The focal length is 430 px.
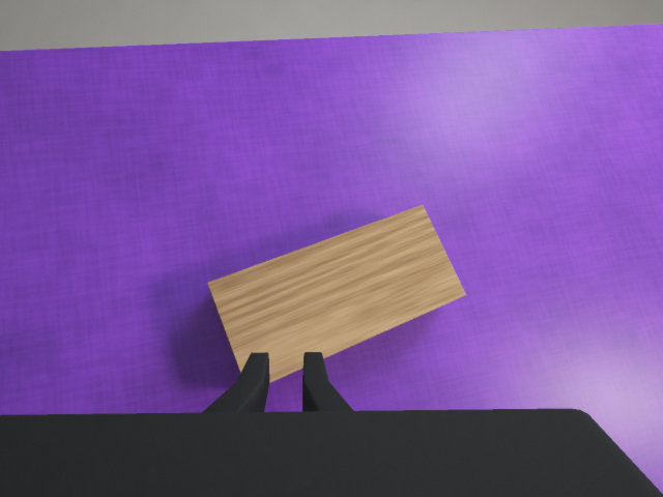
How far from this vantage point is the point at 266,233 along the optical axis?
10.03 inches

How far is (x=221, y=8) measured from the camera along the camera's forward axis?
1175 millimetres

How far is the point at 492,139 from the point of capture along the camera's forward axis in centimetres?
30.5

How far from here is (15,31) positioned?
1.04 m

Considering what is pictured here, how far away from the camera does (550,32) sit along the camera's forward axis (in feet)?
1.13

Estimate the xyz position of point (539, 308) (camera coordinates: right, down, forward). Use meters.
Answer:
(0.132, 0.038, 0.276)

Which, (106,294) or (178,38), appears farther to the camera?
(178,38)

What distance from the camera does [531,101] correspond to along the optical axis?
32.2 centimetres

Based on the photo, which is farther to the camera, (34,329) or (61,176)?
(61,176)

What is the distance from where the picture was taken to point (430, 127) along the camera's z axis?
0.976 feet

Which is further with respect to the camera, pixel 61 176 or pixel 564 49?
pixel 564 49

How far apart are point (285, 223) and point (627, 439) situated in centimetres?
24.5

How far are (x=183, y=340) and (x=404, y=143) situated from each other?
184 mm

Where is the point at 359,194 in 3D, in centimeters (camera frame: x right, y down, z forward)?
(1.8, -3.4, 27.3)

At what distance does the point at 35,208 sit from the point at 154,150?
6.9cm

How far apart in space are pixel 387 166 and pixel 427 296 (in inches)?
3.75

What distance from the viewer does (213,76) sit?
27.6cm

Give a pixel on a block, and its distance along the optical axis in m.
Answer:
(336, 292), 0.223 m
